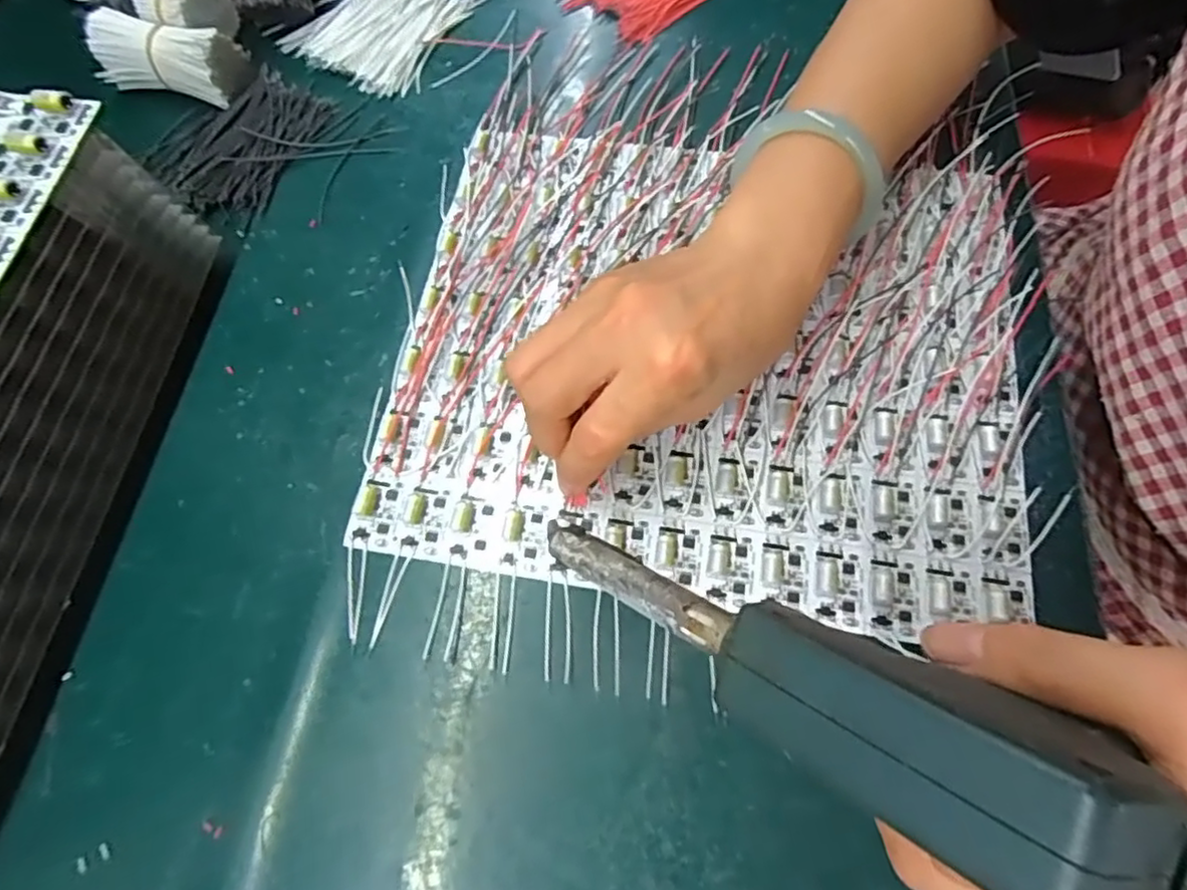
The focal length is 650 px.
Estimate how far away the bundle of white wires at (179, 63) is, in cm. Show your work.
Edge pixels: (85, 42), (252, 77)
Real size: about 10.0 cm
Size in pixels = sqrt((252 - 85)^2 + (77 - 42)^2) = 171 px
Depth = focal length * real size / size in pixels = 650 * 10.0 / 171 = 38.0 cm
